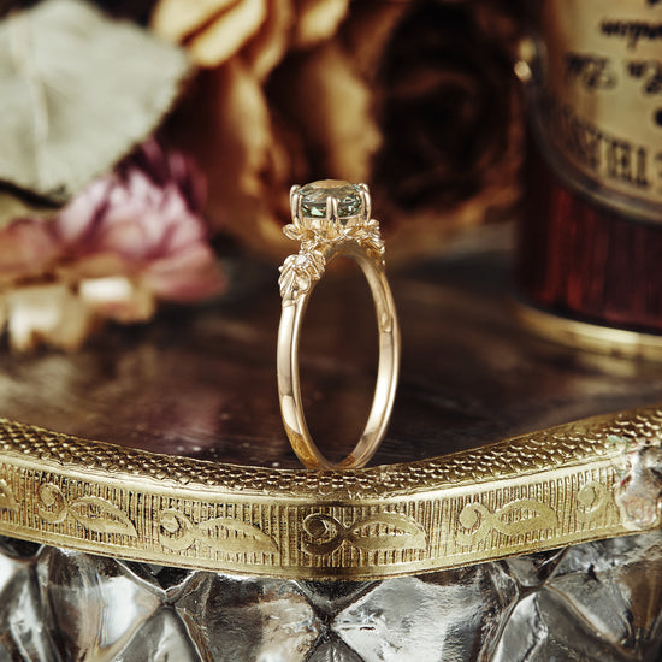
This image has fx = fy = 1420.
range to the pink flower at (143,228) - 18 centimeters
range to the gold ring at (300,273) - 13 centimeters
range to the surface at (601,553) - 14 centimeters
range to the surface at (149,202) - 18 centimeters
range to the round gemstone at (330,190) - 13 centimeters
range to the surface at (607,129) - 17 centimeters
